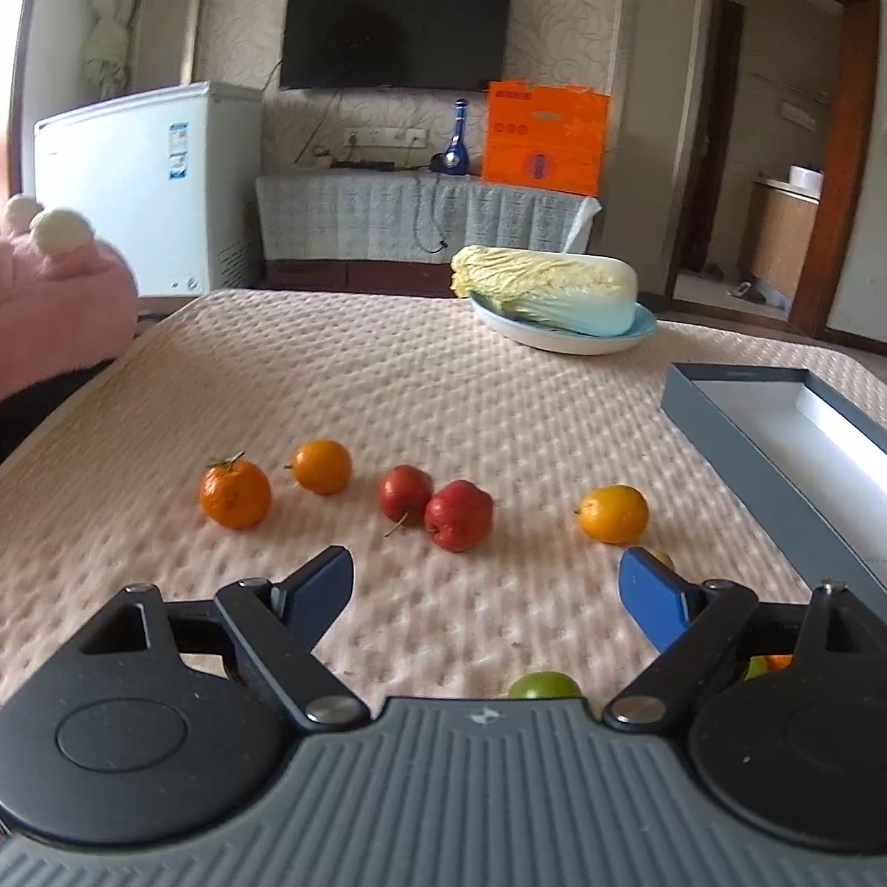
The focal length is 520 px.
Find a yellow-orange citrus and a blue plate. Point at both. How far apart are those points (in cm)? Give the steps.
Yellow-orange citrus: pixel (613, 513), depth ≈ 26.2 cm
Blue plate: pixel (572, 338), depth ≈ 46.2 cm
Difference in the image plane ≈ 12.9 cm
Depth difference = 46.2 - 26.2 = 20.0 cm
Distance = √(difference in the image plane² + depth difference²) = √(12.9² + 20.0²) = 23.8 cm
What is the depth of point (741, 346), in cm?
59.8
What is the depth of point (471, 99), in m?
1.74
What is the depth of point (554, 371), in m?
0.46
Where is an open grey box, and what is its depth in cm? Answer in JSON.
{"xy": [836, 477], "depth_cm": 34.8}
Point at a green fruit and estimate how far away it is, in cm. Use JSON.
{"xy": [545, 685], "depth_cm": 17.2}
